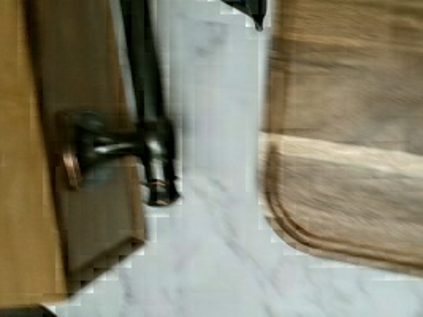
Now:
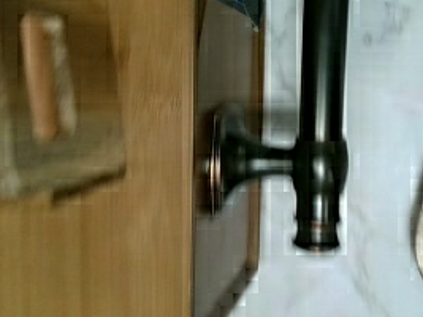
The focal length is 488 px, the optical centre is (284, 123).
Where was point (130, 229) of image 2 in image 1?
[6, 202]
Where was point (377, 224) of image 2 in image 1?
[233, 191]
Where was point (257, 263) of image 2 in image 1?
[144, 239]
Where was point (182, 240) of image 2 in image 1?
[45, 202]
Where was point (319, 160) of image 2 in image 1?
[150, 135]
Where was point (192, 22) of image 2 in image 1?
[28, 49]
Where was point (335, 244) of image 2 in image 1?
[175, 195]
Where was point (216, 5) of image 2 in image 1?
[54, 37]
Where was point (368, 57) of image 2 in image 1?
[203, 65]
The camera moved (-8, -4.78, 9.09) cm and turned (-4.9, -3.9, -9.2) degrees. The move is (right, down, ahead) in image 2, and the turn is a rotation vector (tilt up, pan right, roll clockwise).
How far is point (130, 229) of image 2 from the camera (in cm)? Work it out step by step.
Match in image 1: (6, 202)
Lens distortion: small
Without the rotation = (6, 202) rotated by (4.9, 3.9, 9.2) degrees = (45, 117)
Disparity in y = 117 - 229 = -112 px
Pixels from centre = 117 - 123 = -6 px
Depth = (focal length × move down - pixels from centre × move ahead) / disparity = (488 × (-4.78) - (-6) × 9.09) / (-112) = (-2332.64 - (-54.54)) / (-112) = -2278.1 / (-112) = 20.3 cm
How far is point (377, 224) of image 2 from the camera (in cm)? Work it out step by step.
Match in image 1: (233, 191)
Lens distortion: small
Without the rotation = (233, 191) rotated by (4.9, 3.9, 9.2) degrees = (260, 143)
Disparity in x = 260 - 377 = -117 px
Pixels from centre = 260 - 284 = -24 px
Depth = (focal length × move right - pixels from centre × move ahead) / disparity = (488 × (-8) - (-24) × 9.09) / (-117) = (-3904 - (-218.16)) / (-117) = -3685.84 / (-117) = 31.5 cm
